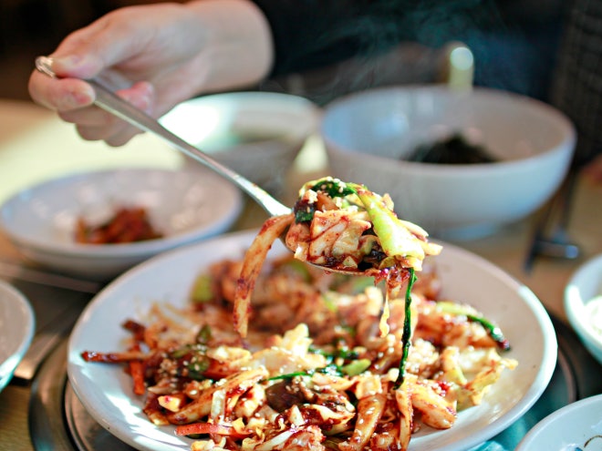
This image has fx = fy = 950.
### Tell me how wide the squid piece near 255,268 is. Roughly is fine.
1 cm

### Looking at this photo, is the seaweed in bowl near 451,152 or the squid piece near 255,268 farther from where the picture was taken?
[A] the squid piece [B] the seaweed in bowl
[B] the seaweed in bowl

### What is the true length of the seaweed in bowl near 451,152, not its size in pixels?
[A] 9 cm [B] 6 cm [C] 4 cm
[B] 6 cm

